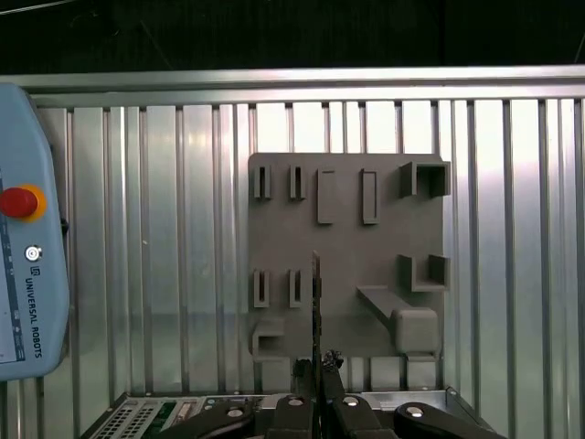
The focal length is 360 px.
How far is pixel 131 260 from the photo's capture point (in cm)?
38.9

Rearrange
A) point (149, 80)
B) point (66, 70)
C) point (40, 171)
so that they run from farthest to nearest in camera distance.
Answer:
point (66, 70) > point (149, 80) > point (40, 171)

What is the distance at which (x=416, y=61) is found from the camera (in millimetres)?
1187

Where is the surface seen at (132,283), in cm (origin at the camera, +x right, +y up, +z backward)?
(-17.4, -6.5, -39.0)

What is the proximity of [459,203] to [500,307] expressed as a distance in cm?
12.3

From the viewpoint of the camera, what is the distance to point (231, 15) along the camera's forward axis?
1.190 metres

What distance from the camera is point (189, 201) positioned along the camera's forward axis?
389 mm

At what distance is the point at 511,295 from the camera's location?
0.392 meters

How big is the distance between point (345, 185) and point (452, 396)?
24.5cm

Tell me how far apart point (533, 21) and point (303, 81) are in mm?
1263

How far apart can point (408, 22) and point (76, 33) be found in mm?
1097

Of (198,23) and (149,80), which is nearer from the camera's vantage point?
(149,80)

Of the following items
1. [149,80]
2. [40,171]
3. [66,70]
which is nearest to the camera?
[40,171]

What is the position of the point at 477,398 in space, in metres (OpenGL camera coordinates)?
(0.202, -0.191, -0.392)

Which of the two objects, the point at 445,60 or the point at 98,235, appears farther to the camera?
the point at 445,60

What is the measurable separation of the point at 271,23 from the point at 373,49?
0.347m

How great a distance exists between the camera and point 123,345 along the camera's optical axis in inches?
15.39

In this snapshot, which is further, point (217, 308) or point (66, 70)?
point (66, 70)

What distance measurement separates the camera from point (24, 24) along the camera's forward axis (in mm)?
1168

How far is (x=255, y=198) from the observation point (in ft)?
1.257

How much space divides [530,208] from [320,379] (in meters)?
0.365

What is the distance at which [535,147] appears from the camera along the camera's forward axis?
1.286 feet

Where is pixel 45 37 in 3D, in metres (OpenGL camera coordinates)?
(-0.811, 0.607, -1.172)
